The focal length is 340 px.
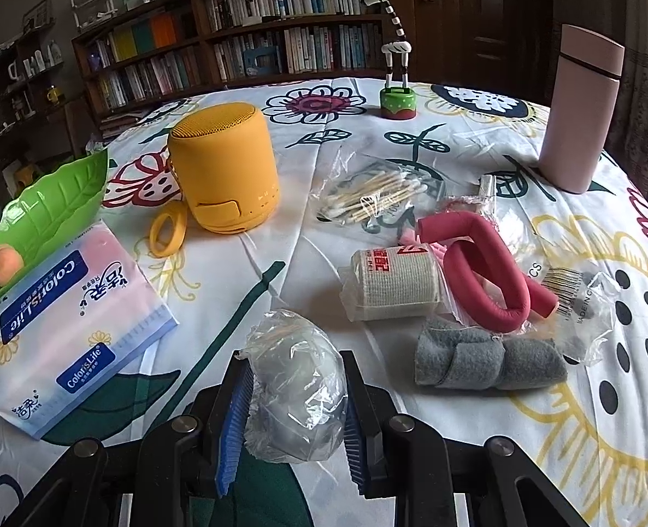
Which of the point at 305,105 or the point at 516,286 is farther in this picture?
the point at 305,105

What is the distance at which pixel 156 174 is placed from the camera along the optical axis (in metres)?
0.330

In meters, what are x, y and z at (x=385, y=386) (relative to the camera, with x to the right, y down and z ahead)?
(0.030, 0.058, 0.152)

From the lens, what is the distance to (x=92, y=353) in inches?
5.60

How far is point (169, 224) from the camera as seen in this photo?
10.01 inches

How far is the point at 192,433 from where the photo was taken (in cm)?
7.2

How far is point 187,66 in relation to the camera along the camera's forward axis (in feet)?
4.406

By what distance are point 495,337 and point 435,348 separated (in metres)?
0.033

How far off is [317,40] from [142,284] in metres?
1.446

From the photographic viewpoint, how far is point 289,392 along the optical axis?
0.304ft

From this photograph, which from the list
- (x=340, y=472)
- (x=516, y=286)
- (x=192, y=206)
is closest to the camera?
(x=340, y=472)

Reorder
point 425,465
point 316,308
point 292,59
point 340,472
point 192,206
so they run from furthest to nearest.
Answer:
1. point 292,59
2. point 192,206
3. point 316,308
4. point 340,472
5. point 425,465

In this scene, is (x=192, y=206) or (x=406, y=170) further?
(x=406, y=170)

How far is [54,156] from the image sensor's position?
74.57 inches

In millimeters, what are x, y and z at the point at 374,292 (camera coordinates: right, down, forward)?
(24, 14, 159)

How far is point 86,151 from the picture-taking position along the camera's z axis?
1.535 metres

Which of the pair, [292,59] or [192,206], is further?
[292,59]

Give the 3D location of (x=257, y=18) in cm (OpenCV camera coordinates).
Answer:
(-26.7, -108.0, 117.1)

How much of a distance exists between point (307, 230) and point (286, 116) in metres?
0.236

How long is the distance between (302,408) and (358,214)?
0.167m

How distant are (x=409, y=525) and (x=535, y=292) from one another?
15.9 centimetres

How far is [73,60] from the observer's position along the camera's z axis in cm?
138.9
